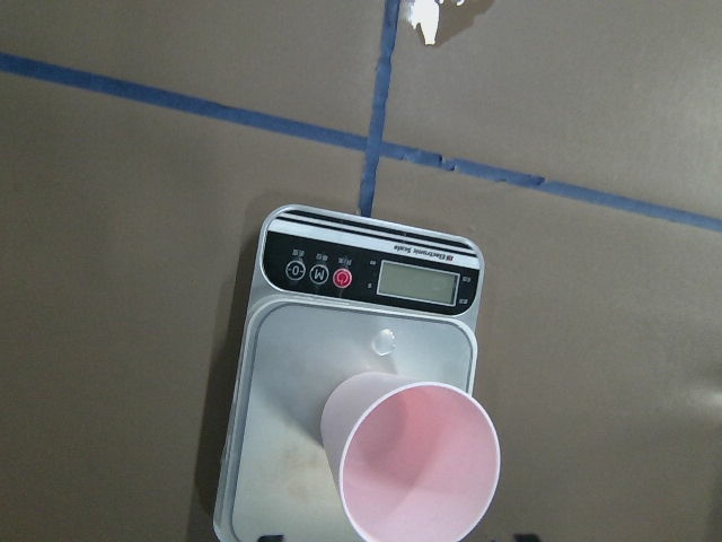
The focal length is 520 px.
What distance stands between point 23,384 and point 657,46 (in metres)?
0.501

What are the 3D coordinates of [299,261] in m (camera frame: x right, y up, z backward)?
(-0.037, 0.008, -0.317)

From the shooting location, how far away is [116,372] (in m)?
0.308

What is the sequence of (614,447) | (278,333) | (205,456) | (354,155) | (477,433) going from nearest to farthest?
(477,433) → (278,333) → (205,456) → (354,155) → (614,447)

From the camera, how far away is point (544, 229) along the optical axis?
0.386 m

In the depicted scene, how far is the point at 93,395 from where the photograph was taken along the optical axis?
305mm

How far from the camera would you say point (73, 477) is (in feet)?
0.993

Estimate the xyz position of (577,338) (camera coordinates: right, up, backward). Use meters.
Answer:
(0.162, -0.048, -0.395)

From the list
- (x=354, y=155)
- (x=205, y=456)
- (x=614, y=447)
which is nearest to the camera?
(x=205, y=456)

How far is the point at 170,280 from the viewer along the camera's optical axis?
1.037 feet

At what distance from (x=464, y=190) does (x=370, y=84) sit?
3.79 inches

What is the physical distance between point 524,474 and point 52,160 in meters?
0.373

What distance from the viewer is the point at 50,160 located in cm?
29.8

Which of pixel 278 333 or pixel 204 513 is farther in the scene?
pixel 204 513

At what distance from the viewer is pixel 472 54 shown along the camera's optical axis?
0.368 m

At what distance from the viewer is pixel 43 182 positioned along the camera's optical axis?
297mm

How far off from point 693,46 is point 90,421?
517 millimetres

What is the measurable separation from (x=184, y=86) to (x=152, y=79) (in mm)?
18

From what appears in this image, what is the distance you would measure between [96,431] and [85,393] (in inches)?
0.93

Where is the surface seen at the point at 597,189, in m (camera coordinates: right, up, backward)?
(0.179, 0.065, -0.399)

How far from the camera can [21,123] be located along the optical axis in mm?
294

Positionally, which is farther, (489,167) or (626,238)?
(626,238)

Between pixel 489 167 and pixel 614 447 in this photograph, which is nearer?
pixel 489 167
